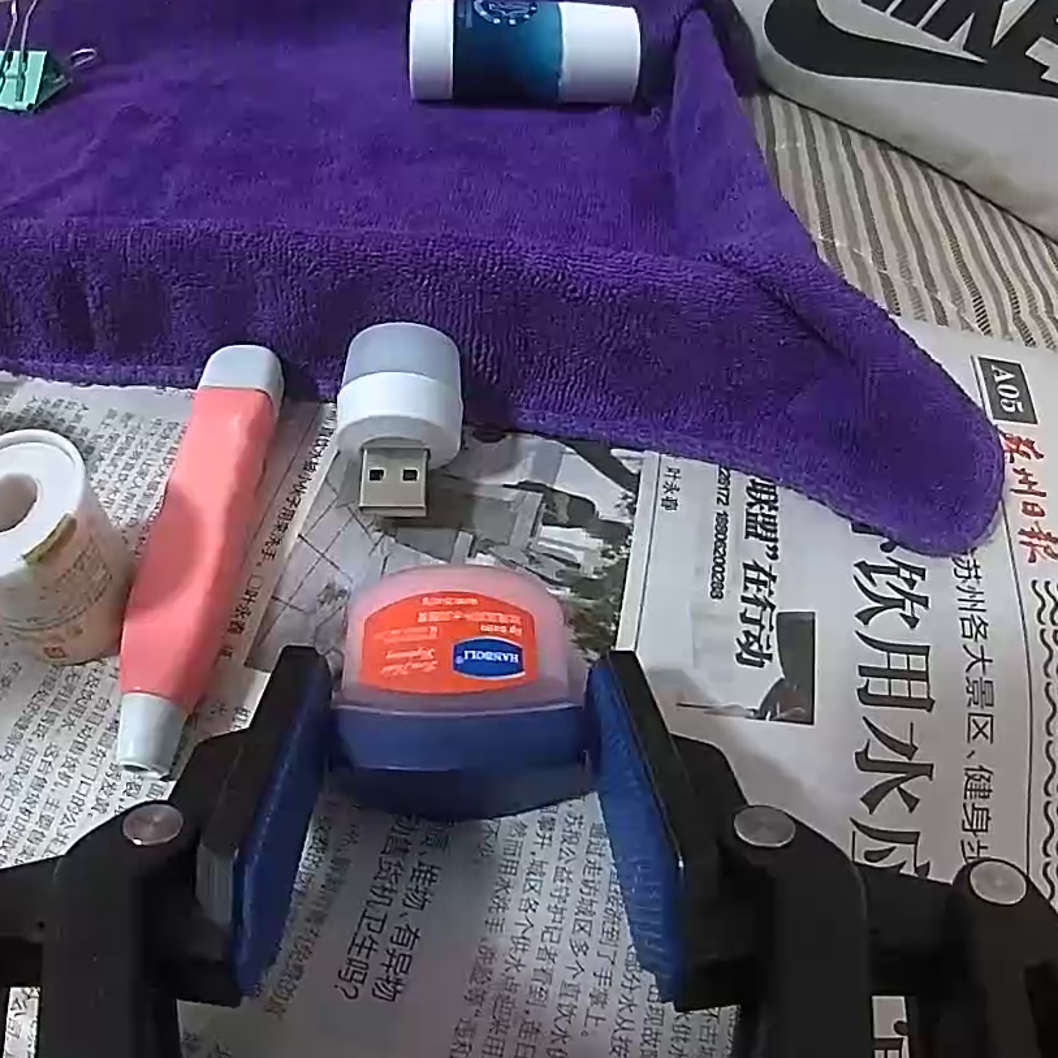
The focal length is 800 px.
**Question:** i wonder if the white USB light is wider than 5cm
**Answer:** no

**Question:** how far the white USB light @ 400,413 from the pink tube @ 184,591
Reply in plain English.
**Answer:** The straight-line distance between the white USB light @ 400,413 and the pink tube @ 184,591 is 4.8cm.

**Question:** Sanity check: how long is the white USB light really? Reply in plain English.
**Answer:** At its longest, the white USB light measures roughly 3.6cm.

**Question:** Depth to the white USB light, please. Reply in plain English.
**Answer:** The camera sees the white USB light at a depth of 13.8cm.

